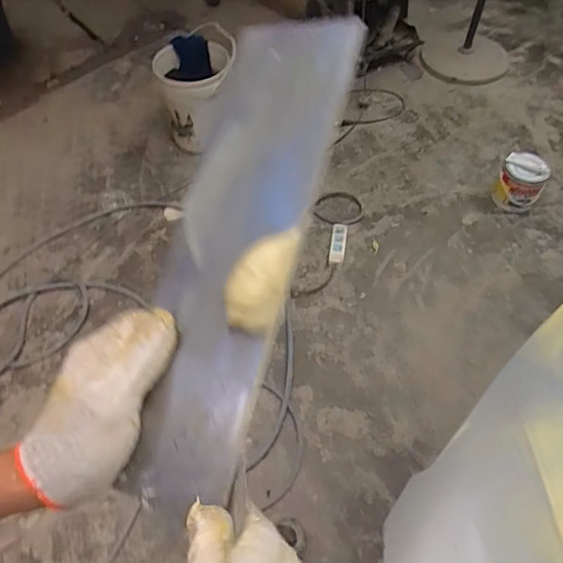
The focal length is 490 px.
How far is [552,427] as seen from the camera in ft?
1.54

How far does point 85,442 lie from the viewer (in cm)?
29.2

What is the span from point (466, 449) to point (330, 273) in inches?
50.00

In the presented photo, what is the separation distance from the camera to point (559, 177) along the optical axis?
198.0 cm

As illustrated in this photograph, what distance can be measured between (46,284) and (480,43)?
2.26 metres

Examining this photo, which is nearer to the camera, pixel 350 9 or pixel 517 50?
pixel 350 9

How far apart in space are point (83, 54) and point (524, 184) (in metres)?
2.09

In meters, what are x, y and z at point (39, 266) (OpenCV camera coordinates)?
(-0.849, -0.054, 1.737)

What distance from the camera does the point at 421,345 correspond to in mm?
1565

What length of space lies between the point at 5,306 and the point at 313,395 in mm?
1052

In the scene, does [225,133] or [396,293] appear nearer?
[225,133]

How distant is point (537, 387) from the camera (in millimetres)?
502

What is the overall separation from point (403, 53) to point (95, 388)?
8.307 feet

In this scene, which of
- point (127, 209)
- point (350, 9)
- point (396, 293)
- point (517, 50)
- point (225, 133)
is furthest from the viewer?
point (517, 50)

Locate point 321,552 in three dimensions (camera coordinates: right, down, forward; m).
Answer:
(0.102, 0.696, 1.266)

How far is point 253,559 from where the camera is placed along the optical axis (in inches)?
9.55

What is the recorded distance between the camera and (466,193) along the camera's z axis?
191.2 cm

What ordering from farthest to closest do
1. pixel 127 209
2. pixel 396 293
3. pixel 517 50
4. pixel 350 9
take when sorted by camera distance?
pixel 517 50, pixel 350 9, pixel 127 209, pixel 396 293

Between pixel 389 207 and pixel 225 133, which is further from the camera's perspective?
pixel 389 207

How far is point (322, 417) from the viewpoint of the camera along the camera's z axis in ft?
4.75

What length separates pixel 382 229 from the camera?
184.8 centimetres

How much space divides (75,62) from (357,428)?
2.20 m

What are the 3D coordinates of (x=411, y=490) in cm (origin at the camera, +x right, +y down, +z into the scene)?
(12.5, 20.0, 47.3)
